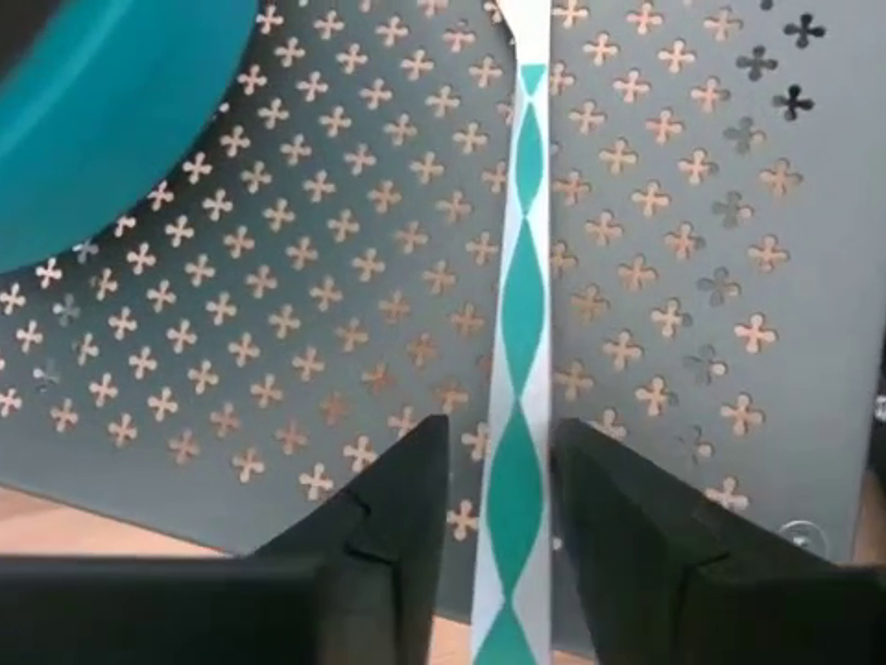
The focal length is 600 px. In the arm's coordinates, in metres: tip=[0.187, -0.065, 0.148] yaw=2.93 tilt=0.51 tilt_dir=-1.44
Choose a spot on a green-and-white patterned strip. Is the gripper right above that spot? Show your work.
Green-and-white patterned strip: at (517, 314)
Where the gripper would land: (517, 436)
Error right in the image ≈ 0.001 m
Error up in the image ≈ 0.024 m
Image right, in the arm's axes = (cos(yaw), sin(yaw)) = (cos(2.93), sin(2.93)) = (-0.978, 0.210)
Image up, in the arm's axes = (-sin(yaw), cos(yaw)) = (-0.210, -0.978)
Move = error right × image right + error up × image up = 0.001 × (-0.978, 0.210) + 0.024 × (-0.210, -0.978) = (-0.006, -0.023) m
Target = tip + move = (0.187, -0.065) + (-0.006, -0.023) = (0.181, -0.088) m
Distance to move = √((-0.006)² + (-0.023)²) = 0.024 m
Lined up (within 0.02 m)? 0.024 ≥ 0.02, so no
